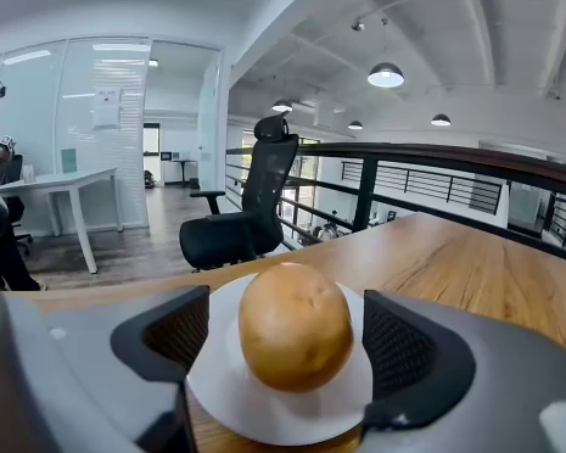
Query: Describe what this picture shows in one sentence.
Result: A gripper's two padded fingers are on either side of a round, yellowish-brown food item on a plate, with a bright office space in the background.
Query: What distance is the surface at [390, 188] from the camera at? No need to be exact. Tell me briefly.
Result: Around 17 feet.
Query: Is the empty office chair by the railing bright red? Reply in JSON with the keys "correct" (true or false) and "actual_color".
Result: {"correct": false, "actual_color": "black"}
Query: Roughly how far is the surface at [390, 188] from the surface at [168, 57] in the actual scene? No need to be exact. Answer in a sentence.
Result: I'd say 21 feet.
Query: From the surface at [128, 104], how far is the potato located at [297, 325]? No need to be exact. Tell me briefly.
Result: Straight line: 9 feet.
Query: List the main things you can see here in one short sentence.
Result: A round brown food item on a white plate, a wooden table, gripper fingers, an office chair, a white desk, a railing and hanging lamps are in view.
